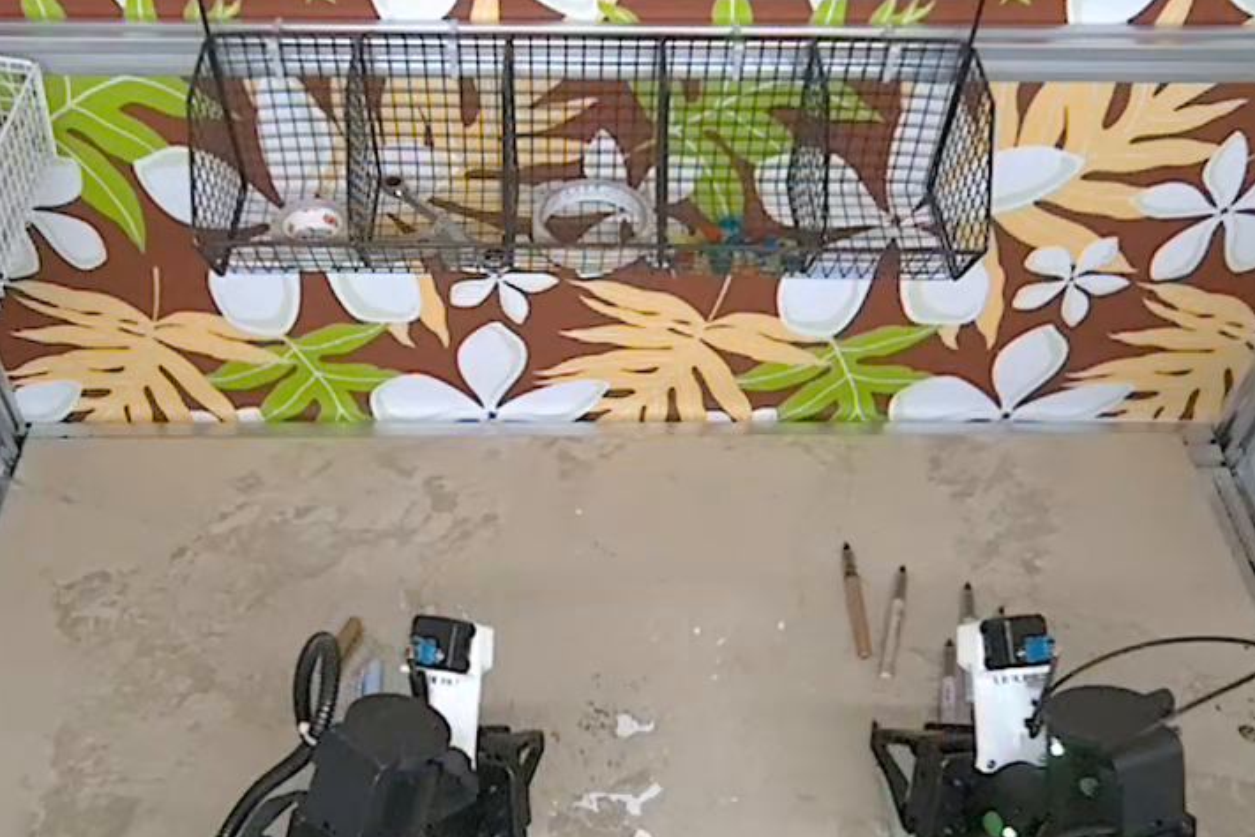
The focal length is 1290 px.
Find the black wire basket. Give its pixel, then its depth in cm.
(368, 131), 97.9 cm
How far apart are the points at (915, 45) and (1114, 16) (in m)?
0.152
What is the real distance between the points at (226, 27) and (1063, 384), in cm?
80.6
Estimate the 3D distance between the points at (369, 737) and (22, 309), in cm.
70.3
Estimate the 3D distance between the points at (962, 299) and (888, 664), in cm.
34.5
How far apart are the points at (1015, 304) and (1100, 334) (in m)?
0.095
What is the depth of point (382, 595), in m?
1.115
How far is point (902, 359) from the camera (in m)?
1.197
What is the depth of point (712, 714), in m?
1.036
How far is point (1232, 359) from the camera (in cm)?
120.4
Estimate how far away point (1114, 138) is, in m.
1.020
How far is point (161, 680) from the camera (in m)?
1.052
